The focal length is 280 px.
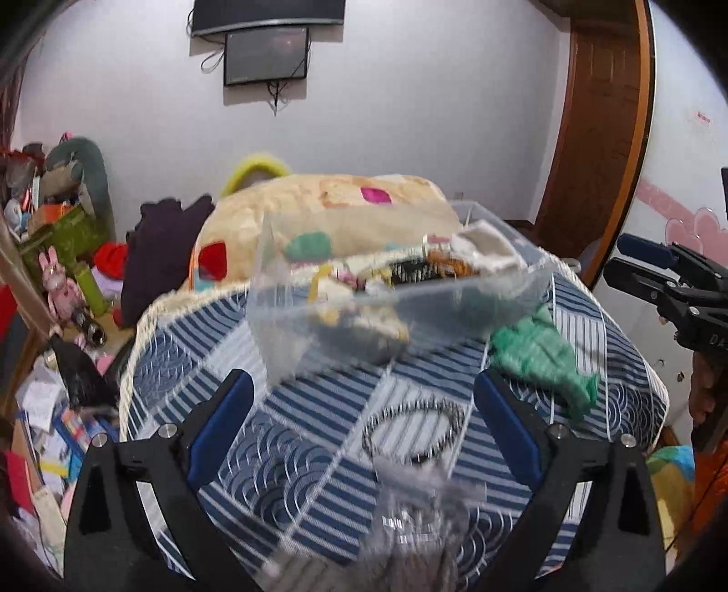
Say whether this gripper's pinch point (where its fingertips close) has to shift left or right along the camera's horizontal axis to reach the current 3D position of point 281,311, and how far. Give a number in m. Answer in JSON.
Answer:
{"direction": "left", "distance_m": 0.050}

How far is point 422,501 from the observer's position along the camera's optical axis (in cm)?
13.8

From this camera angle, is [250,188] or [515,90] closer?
[250,188]

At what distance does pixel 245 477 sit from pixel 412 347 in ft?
0.531

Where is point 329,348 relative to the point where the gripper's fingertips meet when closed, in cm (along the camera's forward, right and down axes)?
(6.6, -2.5, 0.4)

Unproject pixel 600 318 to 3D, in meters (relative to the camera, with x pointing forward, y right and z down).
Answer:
(0.240, 0.275, 0.027)

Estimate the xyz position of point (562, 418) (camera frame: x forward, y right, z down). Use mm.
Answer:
(168, 160, 100)

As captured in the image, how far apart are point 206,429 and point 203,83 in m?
1.501

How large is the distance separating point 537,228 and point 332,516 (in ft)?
8.325

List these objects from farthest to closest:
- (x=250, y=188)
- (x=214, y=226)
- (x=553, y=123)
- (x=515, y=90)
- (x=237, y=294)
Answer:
(x=553, y=123), (x=515, y=90), (x=250, y=188), (x=214, y=226), (x=237, y=294)

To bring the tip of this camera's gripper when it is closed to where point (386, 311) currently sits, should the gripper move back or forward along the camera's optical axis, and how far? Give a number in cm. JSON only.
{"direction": "forward", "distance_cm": 5.4}

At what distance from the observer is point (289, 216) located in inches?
11.05

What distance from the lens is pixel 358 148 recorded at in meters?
1.374

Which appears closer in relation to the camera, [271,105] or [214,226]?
[214,226]

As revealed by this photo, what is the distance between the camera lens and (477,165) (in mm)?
1652

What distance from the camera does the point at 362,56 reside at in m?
1.031

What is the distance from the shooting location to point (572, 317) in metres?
0.248

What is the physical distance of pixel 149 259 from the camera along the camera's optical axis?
49.8 centimetres

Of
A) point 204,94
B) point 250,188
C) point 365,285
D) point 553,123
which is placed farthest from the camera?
point 553,123

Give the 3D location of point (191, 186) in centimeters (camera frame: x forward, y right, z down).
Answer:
(118.7, -90.8, -56.5)

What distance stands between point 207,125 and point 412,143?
3.687 ft

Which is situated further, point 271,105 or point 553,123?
point 553,123

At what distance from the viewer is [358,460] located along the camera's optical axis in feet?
0.529

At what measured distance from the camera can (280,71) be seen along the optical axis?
92.8 centimetres

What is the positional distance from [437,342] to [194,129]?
146.4 cm

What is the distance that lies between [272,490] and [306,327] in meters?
0.114

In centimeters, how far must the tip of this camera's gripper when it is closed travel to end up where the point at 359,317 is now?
5.5
